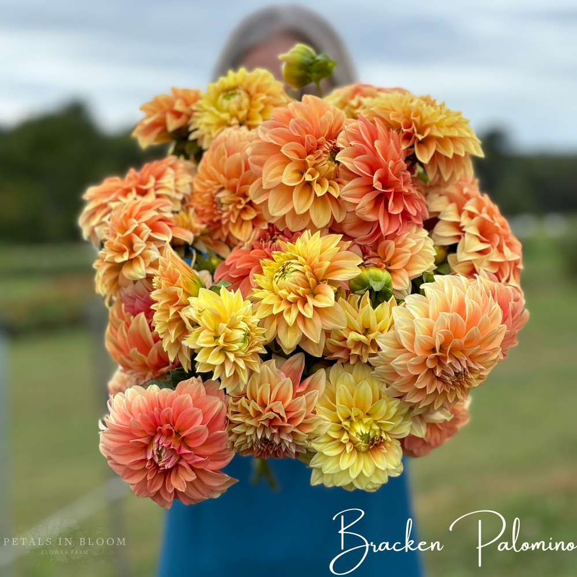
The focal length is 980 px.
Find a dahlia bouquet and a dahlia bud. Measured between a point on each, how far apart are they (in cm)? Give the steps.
Dahlia bouquet: pixel (298, 284), depth: about 70.3 cm
Dahlia bud: pixel (305, 66), depth: about 84.6 cm
Difference across the image: about 18.9 cm
Depth difference = 84.6 - 70.3 = 14.3 cm
Total distance = sqrt(difference across the image^2 + depth difference^2) = sqrt(18.9^2 + 14.3^2) = 23.7 cm
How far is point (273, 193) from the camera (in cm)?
73.9
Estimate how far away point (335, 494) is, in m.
1.065
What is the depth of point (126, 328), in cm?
77.9
